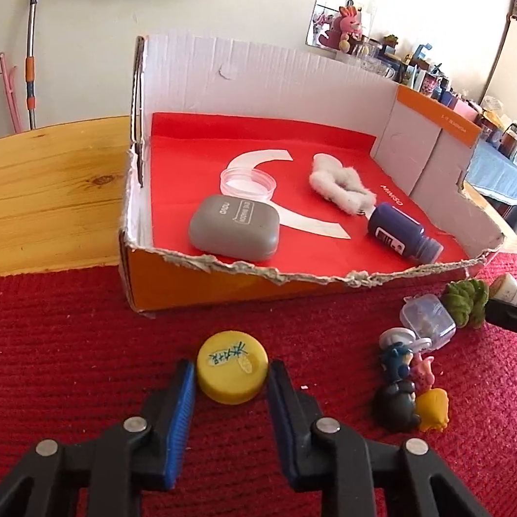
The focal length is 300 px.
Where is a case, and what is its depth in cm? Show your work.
Pixel: (234, 235)
Endpoints: (191, 219), (278, 235)
Size in pixels = √((278 − 191)² + (235 − 219)²) = 88 px
Physical size ≈ 4.7 cm
Depth = focal length × physical size ÷ size in pixels = 300 × 4.7 ÷ 88 = 16.0 cm
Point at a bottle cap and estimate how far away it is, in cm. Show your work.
Pixel: (233, 375)
Endpoints: (232, 330), (232, 405)
Size in pixels = 405 − 330 = 75 px
Physical size ≈ 3.2 cm
Depth = focal length × physical size ÷ size in pixels = 300 × 3.2 ÷ 75 = 12.8 cm
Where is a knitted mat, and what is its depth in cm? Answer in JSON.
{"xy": [35, 370], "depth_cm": 11.4}
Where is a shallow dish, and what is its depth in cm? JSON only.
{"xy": [249, 181], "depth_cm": 22.3}
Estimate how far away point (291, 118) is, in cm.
27.1
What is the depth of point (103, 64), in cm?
79.7
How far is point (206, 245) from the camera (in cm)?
15.4
